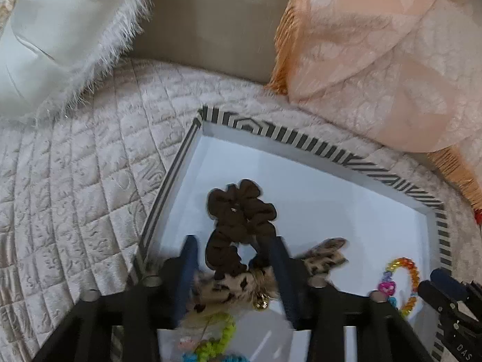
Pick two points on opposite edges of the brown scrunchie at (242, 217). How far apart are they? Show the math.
Physical size ≈ 4.3 cm
Opposite edges: (215, 228), (275, 230)
Size in pixels = √((275 - 215)² + (230 - 228)²) = 60 px
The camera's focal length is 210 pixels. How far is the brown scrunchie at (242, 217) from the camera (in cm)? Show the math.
Depth = focal length × physical size / size in pixels = 210 × 4.3 / 60 = 15.1 cm
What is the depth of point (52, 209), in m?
0.149
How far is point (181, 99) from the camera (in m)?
0.236
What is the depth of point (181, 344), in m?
0.118
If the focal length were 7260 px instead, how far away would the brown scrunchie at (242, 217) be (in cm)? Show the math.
Depth = focal length × physical size / size in pixels = 7260 × 4.3 / 60 = 520.3 cm
